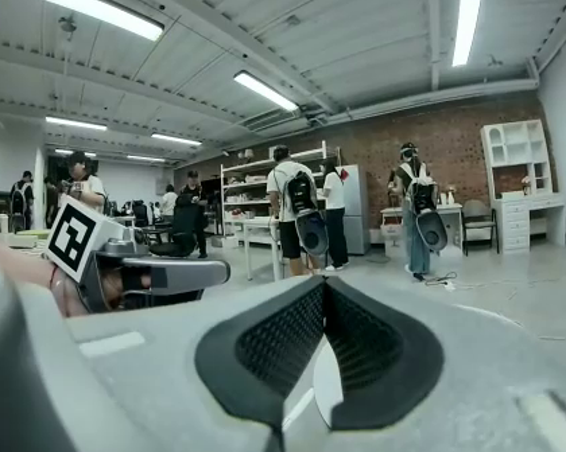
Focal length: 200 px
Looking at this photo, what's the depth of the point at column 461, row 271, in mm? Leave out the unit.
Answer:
1889
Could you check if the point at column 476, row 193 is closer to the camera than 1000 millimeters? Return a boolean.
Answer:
false
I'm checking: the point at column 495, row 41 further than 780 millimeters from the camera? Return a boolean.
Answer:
true
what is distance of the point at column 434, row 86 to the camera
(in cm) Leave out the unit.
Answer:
218.5
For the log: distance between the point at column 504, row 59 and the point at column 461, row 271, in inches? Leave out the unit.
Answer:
128.5
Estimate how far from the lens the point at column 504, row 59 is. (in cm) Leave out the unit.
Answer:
121.3
